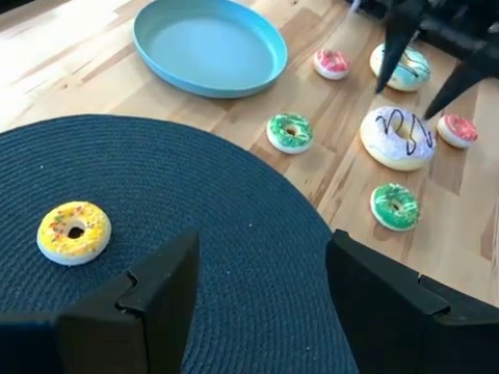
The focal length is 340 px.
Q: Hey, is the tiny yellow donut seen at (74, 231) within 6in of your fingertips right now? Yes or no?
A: No
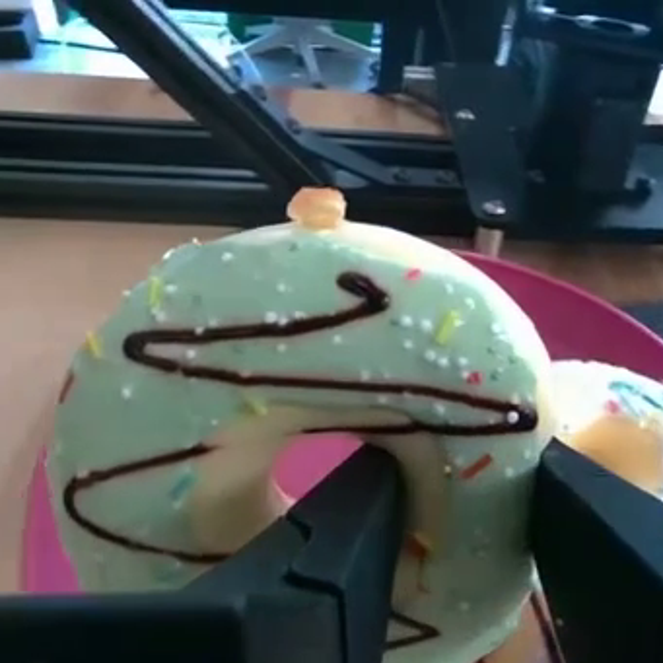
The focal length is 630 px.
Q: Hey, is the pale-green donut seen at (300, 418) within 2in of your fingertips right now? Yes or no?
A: Yes
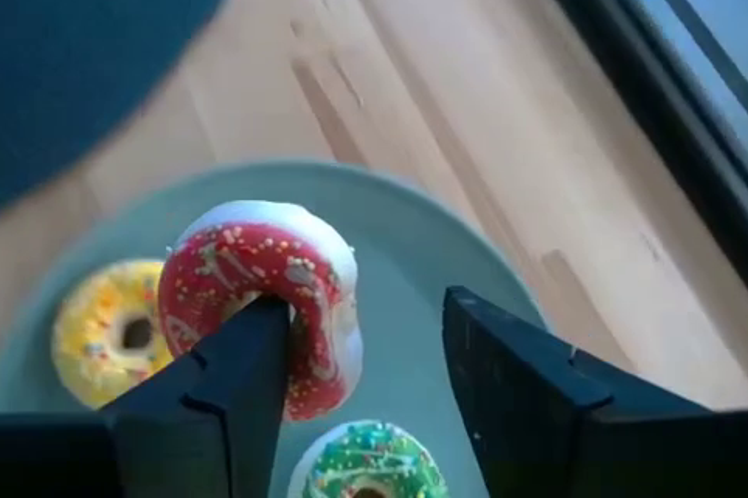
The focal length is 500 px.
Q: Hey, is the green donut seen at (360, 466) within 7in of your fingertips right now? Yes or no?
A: Yes
